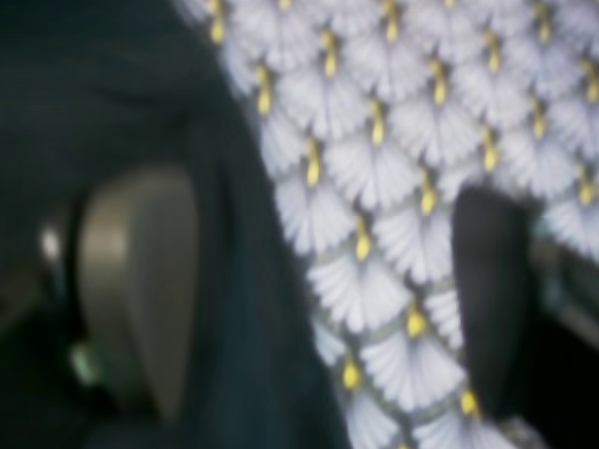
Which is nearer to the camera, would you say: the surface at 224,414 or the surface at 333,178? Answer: The surface at 224,414.
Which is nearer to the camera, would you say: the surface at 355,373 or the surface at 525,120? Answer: The surface at 355,373.
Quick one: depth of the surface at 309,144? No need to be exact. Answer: 18 centimeters.
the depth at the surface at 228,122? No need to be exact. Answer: 17 centimeters.
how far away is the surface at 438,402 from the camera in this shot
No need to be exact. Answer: 16 centimeters.
